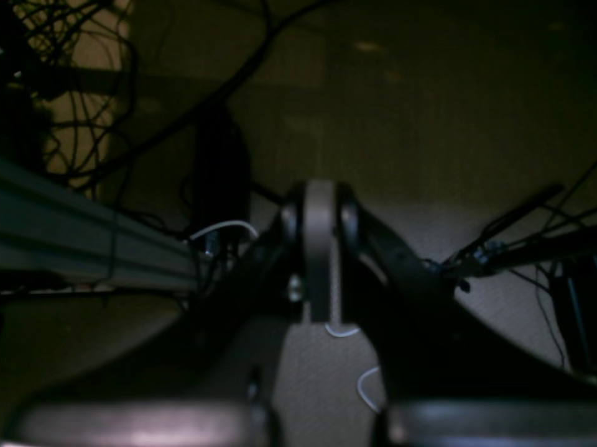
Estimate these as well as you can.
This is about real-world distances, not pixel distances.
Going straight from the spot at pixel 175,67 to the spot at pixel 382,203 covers 48 centimeters.
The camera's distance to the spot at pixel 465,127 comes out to 66 centimeters.
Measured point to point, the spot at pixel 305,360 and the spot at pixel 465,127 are 54 centimeters apart.
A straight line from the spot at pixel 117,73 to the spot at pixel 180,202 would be 27 centimeters long.
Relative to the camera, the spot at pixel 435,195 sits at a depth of 64 centimeters.
